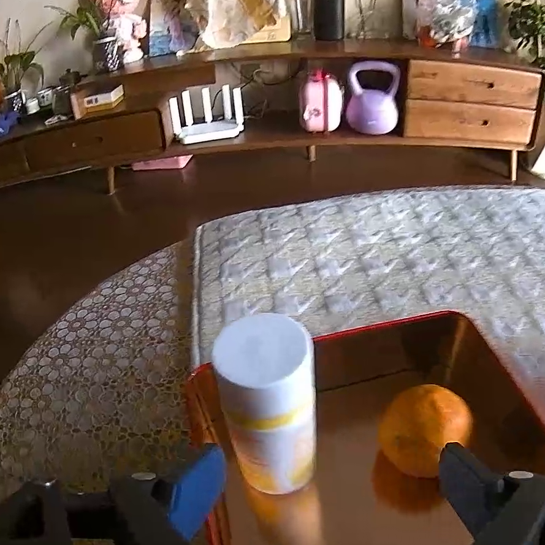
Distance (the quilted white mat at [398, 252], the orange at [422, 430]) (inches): 10
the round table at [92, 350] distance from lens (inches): 14
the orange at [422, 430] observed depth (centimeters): 23
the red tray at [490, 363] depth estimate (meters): 0.27
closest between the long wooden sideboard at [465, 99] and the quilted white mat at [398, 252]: quilted white mat
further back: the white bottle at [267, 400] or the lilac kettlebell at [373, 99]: lilac kettlebell
